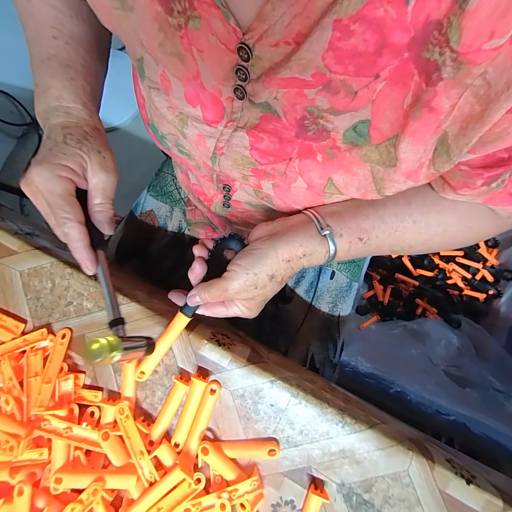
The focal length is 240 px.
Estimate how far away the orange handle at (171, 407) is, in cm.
23.8
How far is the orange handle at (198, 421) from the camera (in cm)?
23.6
